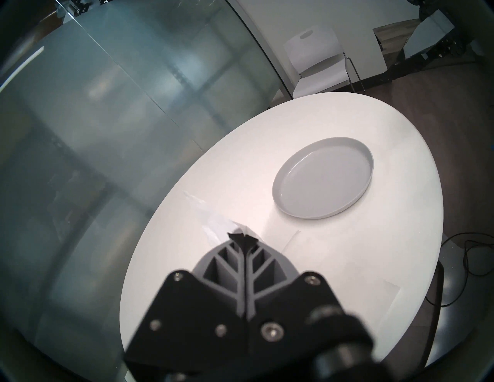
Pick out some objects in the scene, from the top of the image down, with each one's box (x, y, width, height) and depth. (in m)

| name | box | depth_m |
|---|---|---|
| white plastic chair | [284, 25, 81, 73] | 1.480 |
| gray oval tray | [272, 137, 101, 82] | 0.333 |

